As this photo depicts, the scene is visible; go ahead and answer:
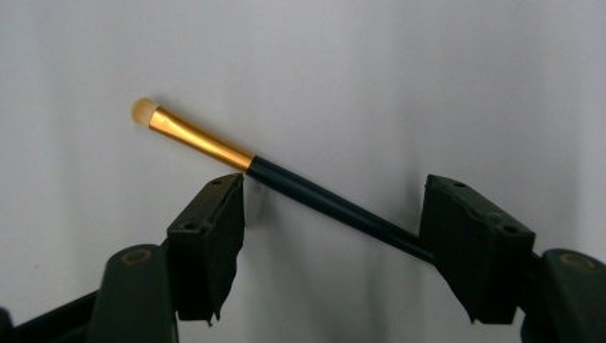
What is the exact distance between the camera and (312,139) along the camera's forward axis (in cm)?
12.6

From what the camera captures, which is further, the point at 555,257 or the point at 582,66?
the point at 582,66

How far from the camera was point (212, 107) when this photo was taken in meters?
0.125

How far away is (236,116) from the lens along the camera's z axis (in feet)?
0.410

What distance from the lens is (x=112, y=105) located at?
125 mm

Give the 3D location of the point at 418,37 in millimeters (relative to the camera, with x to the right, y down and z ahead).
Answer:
(46, -53, 122)

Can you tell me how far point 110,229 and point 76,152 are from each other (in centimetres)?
3.5

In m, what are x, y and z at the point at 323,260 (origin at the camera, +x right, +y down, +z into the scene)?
(0.009, 0.038, 0.130)

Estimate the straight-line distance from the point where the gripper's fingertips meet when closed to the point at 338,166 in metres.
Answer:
0.017

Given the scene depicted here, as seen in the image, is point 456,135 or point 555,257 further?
point 456,135

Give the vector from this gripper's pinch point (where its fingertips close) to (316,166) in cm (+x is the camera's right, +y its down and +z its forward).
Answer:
(-0.3, -0.8, 1.4)

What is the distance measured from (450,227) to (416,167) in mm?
46

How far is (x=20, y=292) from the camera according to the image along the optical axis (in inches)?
5.15

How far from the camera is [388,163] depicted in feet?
0.414

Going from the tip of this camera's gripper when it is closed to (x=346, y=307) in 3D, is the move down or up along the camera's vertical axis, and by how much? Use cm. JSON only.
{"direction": "down", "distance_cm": 5.2}

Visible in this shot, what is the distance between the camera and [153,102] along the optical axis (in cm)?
12.4

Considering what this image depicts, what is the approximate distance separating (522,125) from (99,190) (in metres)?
0.175

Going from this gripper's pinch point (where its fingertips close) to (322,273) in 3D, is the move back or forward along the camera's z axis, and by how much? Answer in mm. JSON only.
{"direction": "forward", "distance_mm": 18}

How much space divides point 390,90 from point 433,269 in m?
0.076

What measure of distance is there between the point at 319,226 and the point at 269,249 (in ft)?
0.076

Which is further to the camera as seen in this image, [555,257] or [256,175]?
[256,175]

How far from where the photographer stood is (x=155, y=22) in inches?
4.80

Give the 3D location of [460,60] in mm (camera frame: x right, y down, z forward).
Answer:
(63, -44, 122)

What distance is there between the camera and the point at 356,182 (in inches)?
5.00

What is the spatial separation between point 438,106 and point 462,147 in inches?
0.77
